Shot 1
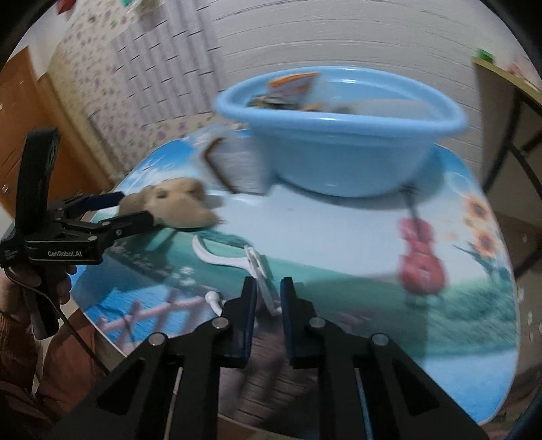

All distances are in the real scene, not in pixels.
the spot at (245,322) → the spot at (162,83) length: 105.2 cm
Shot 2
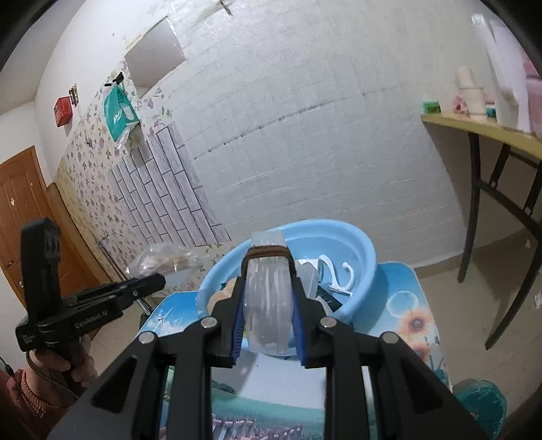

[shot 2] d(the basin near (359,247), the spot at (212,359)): 24.6 cm
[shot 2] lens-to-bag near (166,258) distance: 19.6 cm
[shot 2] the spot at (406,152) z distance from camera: 57.6 cm
